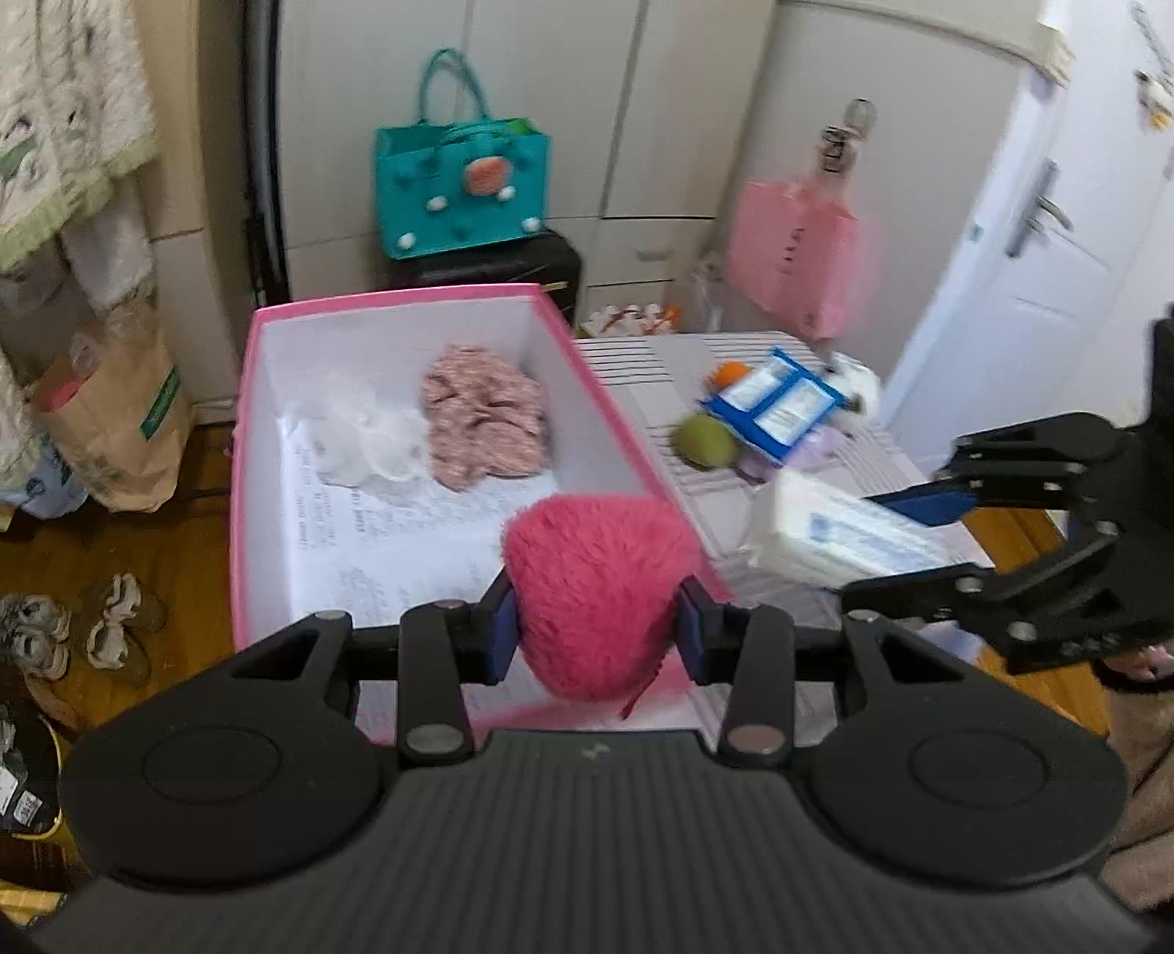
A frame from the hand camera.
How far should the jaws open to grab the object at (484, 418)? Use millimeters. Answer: 86
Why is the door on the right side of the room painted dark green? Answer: The door on the right isn't dark green; it's white.
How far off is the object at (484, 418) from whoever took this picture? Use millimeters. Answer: 384
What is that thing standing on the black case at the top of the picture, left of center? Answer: It's a teal bag with handles, decorated with pompoms.
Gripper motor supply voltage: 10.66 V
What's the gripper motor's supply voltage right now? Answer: 10.66 V
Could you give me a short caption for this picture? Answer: A robot gripper works over an open box in a cluttered room while another gripper holds a small packet nearby.
